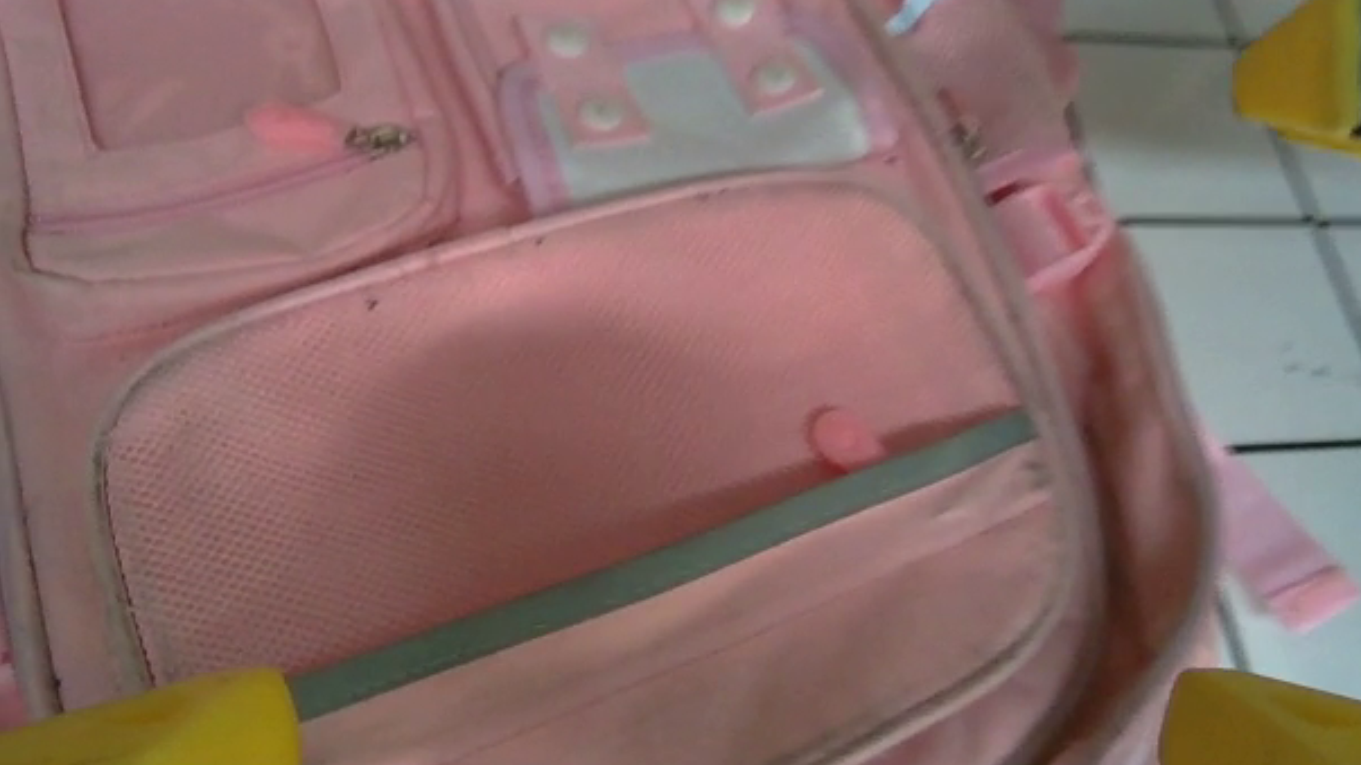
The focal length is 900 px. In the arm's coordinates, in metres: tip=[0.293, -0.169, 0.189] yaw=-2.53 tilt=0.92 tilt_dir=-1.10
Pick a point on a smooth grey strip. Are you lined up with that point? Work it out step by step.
Smooth grey strip: at (644, 576)
Where the gripper would land if lowered straight down: (637, 762)
Error right in the image ≈ 0.001 m
Error up in the image ≈ 0.037 m
Image right, in the arm's axes = (cos(yaw), sin(yaw)) = (cos(-2.53), sin(-2.53)) = (-0.819, -0.574)
Image up, in the arm's axes = (-sin(yaw), cos(yaw)) = (0.574, -0.819)
Move = error right × image right + error up × image up = 0.001 × (-0.819, -0.574) + 0.037 × (0.574, -0.819) = (0.020, -0.031) m
Goal = tip + move = (0.293, -0.169) + (0.020, -0.031) = (0.313, -0.200) m
Distance to move = √(0.020² + (-0.031)²) = 0.037 m
Lined up (within 0.02 m)? 0.037 ≥ 0.02, so no
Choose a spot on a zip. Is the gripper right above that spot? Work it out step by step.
Zip: at (369, 145)
Where the gripper would land if lowered straight down: (637, 762)
Error right in the image ≈ -0.082 m
Error up in the image ≈ 0.165 m
Image right, in the arm's axes = (cos(yaw), sin(yaw)) = (cos(-2.53), sin(-2.53)) = (-0.819, -0.574)
Image up, in the arm's axes = (-sin(yaw), cos(yaw)) = (0.574, -0.819)
Move = error right × image right + error up × image up = -0.082 × (-0.819, -0.574) + 0.165 × (0.574, -0.819) = (0.162, -0.088) m
Goal = tip + move = (0.293, -0.169) + (0.162, -0.088) = (0.455, -0.257) m
Distance to move = √(0.162² + (-0.088)²) = 0.184 m
Lined up (within 0.02 m)? 0.184 ≥ 0.02, so no
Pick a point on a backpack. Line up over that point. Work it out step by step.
Backpack: at (578, 326)
Where the gripper would land if lowered straight down: (637, 762)
Error right in the image ≈ -0.018 m
Error up in the image ≈ 0.101 m
Image right, in the arm's axes = (cos(yaw), sin(yaw)) = (cos(-2.53), sin(-2.53)) = (-0.819, -0.574)
Image up, in the arm's axes = (-sin(yaw), cos(yaw)) = (0.574, -0.819)
Move = error right × image right + error up × image up = -0.018 × (-0.819, -0.574) + 0.101 × (0.574, -0.819) = (0.073, -0.072) m
Goal = tip + move = (0.293, -0.169) + (0.073, -0.072) = (0.366, -0.241) m
Distance to move = √(0.073² + (-0.072)²) = 0.103 m
Already lined up (within 0.02 m)? 0.103 ≥ 0.02, so no
